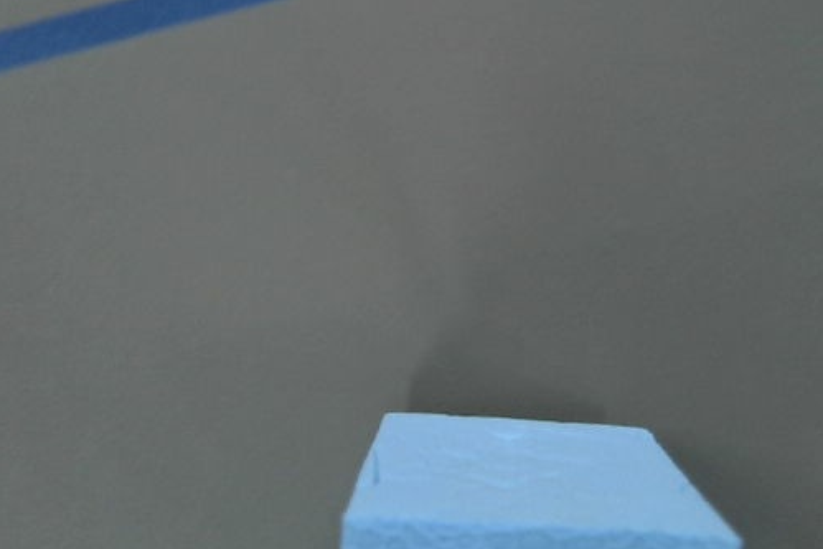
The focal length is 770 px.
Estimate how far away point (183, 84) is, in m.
0.19
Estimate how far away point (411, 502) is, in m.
0.13
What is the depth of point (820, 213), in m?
0.19
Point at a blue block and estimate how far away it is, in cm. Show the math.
Pixel: (460, 497)
Edges: (353, 496), (700, 496)
Span in pixels = 700 - 353 = 347 px
True span ≈ 6.1 cm
Distance = focal length · true span / span in pixels = 770 · 6.1 / 347 = 13.5 cm
